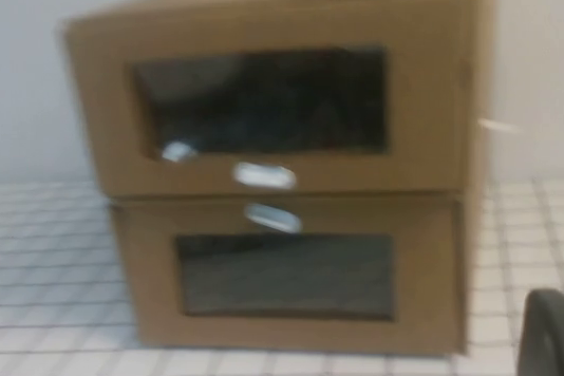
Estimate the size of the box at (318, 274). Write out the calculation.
Real span: about 28.3 cm
Opposite edges: (127, 274), (466, 274)
Span in the image = 466 - 127 = 339 px
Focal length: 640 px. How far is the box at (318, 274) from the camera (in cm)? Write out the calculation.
Depth = focal length * real span / span in the image = 640 * 28.3 / 339 = 53.4 cm
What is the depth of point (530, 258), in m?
0.634
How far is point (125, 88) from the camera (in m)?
0.460
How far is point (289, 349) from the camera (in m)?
0.541
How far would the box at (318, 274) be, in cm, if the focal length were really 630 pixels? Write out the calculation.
Depth = focal length * real span / span in the image = 630 * 28.3 / 339 = 52.6 cm
